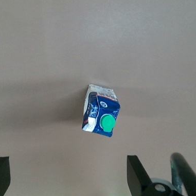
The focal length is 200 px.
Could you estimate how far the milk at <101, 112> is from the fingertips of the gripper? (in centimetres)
About 26.0 cm
